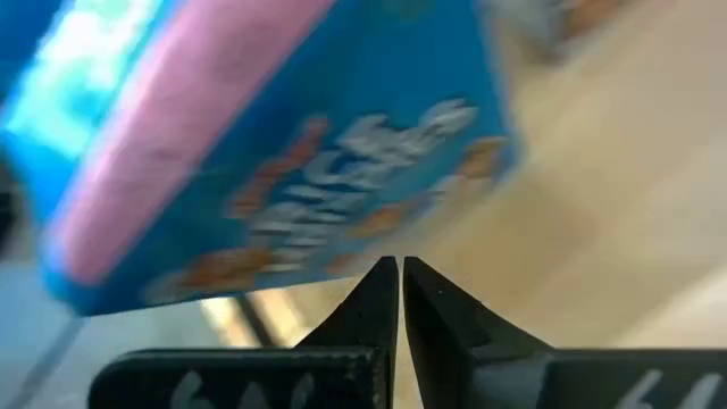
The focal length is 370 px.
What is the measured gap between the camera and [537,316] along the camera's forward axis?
0.136m

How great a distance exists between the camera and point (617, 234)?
12.7cm

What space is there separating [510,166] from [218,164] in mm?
114

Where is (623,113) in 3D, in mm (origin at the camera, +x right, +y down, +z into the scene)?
(91, -34, 129)

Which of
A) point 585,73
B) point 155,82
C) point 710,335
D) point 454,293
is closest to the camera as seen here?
point 155,82

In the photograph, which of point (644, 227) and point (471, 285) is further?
point (471, 285)

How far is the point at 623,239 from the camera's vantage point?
12.6 centimetres

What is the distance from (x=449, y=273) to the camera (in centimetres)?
15.2

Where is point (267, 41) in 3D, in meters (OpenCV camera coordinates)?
(-0.013, -0.022, 0.047)

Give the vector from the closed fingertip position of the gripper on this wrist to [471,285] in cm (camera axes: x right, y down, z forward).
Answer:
(3.2, 1.2, 3.8)

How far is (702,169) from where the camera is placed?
11.8cm

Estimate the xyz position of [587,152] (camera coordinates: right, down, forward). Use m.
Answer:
(0.081, -0.020, 0.133)

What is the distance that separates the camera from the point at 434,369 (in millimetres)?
72

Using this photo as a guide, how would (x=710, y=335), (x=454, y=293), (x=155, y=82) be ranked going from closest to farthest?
(x=155, y=82)
(x=454, y=293)
(x=710, y=335)

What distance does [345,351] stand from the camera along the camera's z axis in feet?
0.118

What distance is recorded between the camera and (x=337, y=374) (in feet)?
0.116

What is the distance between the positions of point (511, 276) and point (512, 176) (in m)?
0.039

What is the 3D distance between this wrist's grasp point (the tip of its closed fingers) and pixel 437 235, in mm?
51

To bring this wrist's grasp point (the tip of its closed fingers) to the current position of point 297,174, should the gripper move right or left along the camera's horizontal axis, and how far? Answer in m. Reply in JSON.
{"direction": "left", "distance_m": 0.023}

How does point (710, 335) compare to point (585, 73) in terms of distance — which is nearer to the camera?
point (710, 335)

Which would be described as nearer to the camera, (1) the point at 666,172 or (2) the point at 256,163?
(2) the point at 256,163

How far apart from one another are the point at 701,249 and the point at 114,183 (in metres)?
0.158

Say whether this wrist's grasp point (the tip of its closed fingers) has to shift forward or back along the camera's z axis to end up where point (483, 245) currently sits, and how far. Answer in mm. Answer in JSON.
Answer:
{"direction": "forward", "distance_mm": 38}

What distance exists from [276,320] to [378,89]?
0.161 metres

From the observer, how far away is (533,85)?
144 millimetres
